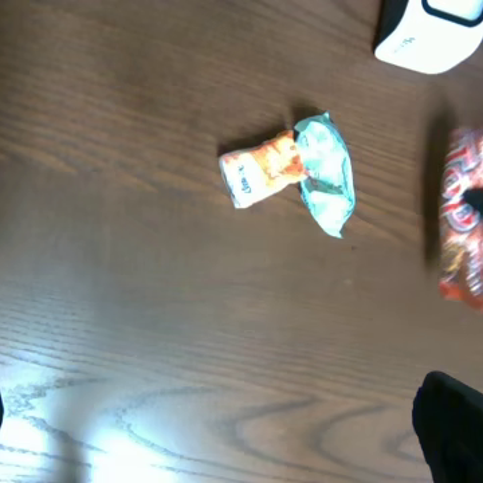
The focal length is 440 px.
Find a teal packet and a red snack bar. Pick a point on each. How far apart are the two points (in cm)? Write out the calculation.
Teal packet: pixel (328, 189), depth ≈ 41.4 cm
Red snack bar: pixel (474, 160), depth ≈ 42.7 cm
Gap in the image plane ≈ 15.2 cm
Depth gap = 42.7 - 41.4 = 1.3 cm
Total distance = √(gap in the image plane² + depth gap²) = √(15.2² + 1.3²) = 15.3 cm
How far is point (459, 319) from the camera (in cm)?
49.1
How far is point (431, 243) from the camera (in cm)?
48.1
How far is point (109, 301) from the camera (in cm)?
40.8
